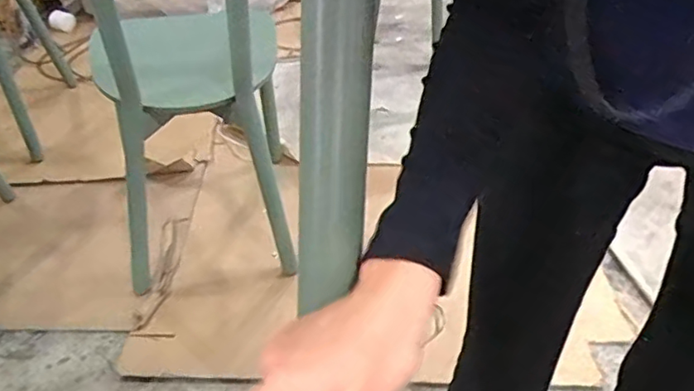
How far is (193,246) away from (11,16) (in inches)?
55.43

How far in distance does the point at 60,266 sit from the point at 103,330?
301 mm

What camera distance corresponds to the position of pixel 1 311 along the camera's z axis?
1.396 metres

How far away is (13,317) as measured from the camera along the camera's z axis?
4.501 ft

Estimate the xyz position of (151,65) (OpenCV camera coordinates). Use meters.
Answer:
(-0.439, -0.293, 1.295)

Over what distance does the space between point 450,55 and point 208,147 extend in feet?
5.028

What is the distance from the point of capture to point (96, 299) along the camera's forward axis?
4.587 feet

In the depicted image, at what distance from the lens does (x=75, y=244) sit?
156.1 centimetres

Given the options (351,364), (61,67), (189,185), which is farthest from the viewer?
(61,67)

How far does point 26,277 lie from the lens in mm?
1493

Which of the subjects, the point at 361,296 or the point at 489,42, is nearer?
the point at 361,296

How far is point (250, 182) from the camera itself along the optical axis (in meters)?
1.702

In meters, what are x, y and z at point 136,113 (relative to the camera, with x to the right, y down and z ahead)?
(-0.426, -0.165, 1.158)

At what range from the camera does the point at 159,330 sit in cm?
131.0

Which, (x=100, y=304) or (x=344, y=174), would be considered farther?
(x=100, y=304)

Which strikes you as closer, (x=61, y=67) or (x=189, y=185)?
(x=189, y=185)

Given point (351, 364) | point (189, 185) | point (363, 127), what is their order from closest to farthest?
1. point (351, 364)
2. point (363, 127)
3. point (189, 185)

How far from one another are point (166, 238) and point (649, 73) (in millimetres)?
1325

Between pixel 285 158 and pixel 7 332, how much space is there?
853 mm

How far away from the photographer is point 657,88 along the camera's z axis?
16.72 inches

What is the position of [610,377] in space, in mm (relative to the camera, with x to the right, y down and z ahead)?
(547, 379, 1244)

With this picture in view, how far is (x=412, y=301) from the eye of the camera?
30.7 centimetres

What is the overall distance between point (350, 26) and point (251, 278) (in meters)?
1.185
